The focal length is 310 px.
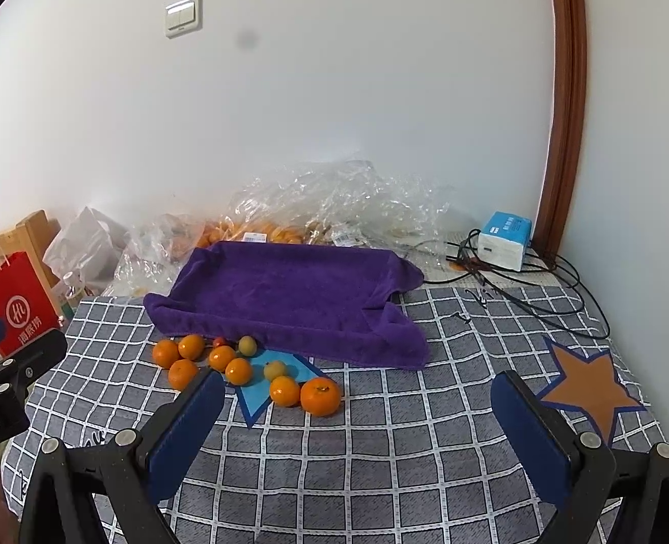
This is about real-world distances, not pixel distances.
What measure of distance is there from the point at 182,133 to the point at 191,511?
683 mm

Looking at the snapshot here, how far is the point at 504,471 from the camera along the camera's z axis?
219 mm

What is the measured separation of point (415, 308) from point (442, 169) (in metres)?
0.327

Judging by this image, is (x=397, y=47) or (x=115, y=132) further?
(x=115, y=132)

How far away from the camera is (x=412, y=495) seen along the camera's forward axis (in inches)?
8.68

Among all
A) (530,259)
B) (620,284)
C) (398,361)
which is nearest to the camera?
(398,361)

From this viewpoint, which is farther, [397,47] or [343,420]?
[397,47]

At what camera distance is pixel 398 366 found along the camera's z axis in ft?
1.149

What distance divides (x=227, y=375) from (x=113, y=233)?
2.255 ft

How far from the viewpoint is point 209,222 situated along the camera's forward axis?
0.631 meters

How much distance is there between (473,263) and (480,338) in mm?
204

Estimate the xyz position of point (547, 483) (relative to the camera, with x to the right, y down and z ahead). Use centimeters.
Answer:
(5.7, 5.8, 5.6)

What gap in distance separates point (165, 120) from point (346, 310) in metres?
0.581

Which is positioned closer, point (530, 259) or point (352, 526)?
point (352, 526)

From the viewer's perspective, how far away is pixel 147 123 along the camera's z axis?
576 millimetres

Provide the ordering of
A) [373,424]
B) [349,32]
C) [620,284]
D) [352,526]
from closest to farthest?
[352,526] → [373,424] → [620,284] → [349,32]

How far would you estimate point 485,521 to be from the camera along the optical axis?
0.607 feet

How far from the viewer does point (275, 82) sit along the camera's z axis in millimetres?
532

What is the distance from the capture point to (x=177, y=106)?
558 mm

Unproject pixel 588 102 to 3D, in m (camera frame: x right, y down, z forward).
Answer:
(0.498, -0.351, 0.404)

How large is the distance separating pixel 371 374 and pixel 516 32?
690 mm

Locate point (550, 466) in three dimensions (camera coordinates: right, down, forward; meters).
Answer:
(0.057, 0.052, 0.057)

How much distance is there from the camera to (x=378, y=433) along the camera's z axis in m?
0.285
